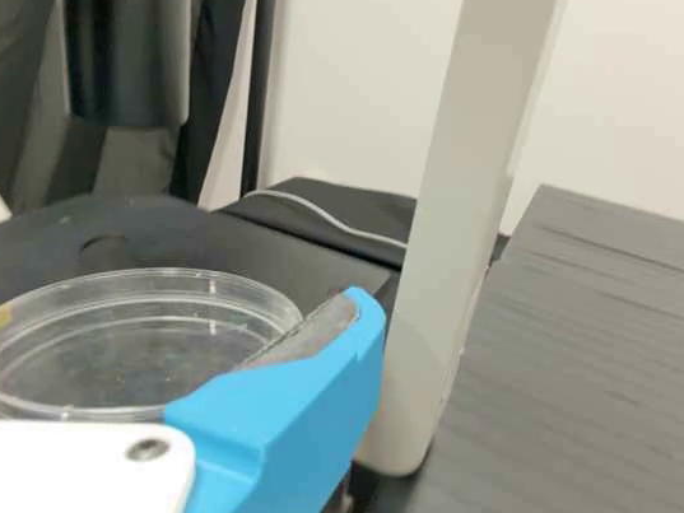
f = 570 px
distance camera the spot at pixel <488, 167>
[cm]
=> I'd say 15.2 centimeters.
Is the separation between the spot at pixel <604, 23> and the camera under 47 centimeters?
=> No.
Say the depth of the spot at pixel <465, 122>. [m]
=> Roughly 0.150 meters.
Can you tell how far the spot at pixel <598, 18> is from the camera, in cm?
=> 79.6 centimeters.
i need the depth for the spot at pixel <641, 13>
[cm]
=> The spot at pixel <641, 13> sits about 77.5 centimeters away.
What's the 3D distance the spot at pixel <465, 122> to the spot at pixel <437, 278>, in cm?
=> That's roughly 4.6 centimeters.
